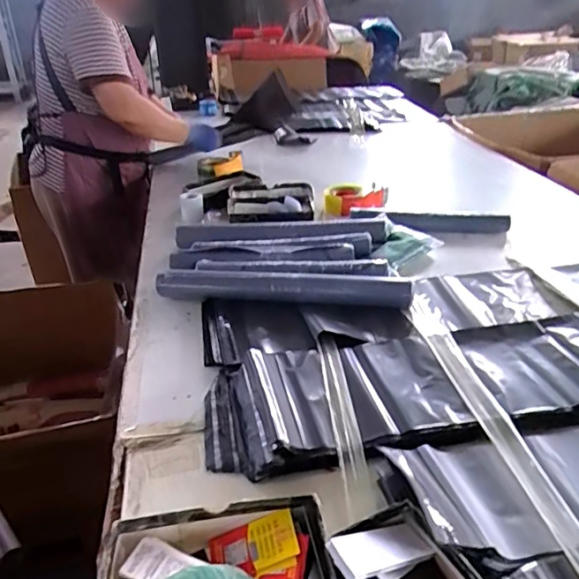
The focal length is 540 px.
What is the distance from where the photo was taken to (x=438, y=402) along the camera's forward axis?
2.420 ft

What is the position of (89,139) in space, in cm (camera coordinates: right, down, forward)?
(-51.0, -38.4, 137.6)

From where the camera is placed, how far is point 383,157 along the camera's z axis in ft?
6.242

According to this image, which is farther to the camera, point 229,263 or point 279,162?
point 279,162

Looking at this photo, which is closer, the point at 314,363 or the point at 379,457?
the point at 379,457

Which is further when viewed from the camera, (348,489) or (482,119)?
(482,119)

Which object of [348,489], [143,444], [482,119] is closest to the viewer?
[348,489]

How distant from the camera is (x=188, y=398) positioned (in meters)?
0.790

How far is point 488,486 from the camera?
2.095ft

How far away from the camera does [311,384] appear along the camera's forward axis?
78.6 centimetres

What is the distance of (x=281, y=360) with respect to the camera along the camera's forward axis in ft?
2.661

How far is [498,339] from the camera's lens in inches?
33.56

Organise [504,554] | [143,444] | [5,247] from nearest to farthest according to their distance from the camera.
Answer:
1. [504,554]
2. [143,444]
3. [5,247]

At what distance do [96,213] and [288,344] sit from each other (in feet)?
3.570

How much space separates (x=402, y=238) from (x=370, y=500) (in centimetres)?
63.2

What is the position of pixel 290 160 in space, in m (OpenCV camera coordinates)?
(0.004, -0.417, 1.738)

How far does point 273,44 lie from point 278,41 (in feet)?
0.144

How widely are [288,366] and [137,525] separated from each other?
0.316 meters

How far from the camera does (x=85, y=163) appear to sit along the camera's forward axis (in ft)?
4.623

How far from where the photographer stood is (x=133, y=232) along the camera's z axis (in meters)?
1.874

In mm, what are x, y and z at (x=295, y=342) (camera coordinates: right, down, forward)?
(9, 85, 872)

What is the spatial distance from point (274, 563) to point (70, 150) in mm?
1221

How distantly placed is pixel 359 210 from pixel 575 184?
0.704m
